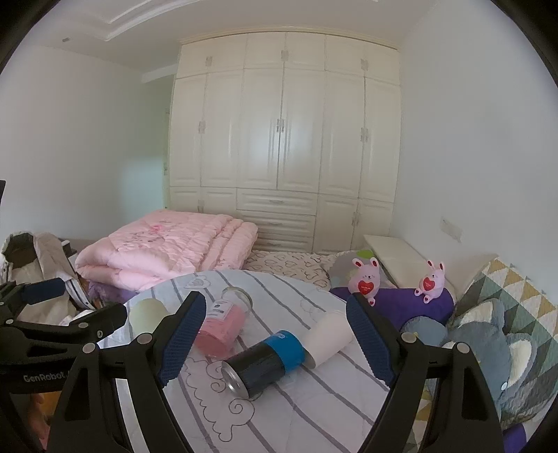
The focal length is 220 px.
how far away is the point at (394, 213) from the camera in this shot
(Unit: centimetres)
187.2 centimetres.
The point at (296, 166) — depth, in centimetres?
193.6 centimetres.
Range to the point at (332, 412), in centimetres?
21.6 centimetres.
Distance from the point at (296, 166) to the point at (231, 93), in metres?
1.002 metres.
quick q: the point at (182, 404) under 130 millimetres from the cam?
No.
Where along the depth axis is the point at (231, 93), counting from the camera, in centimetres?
173.9 centimetres.
